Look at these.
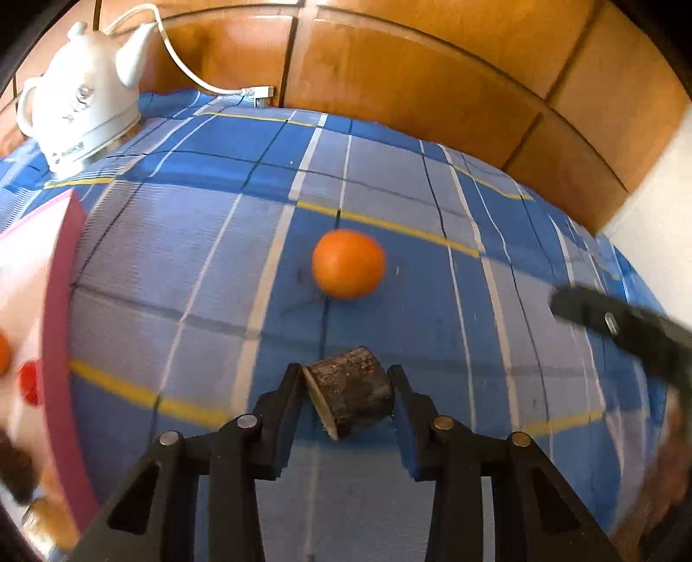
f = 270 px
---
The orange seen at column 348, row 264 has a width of 1.6 inches.
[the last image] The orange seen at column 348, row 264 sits 5.3 inches from the camera.
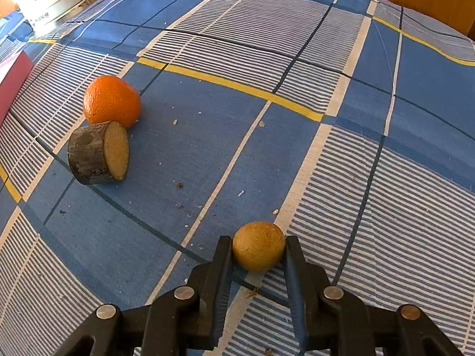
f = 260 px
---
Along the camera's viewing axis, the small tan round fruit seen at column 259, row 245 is 4.2 inches out.
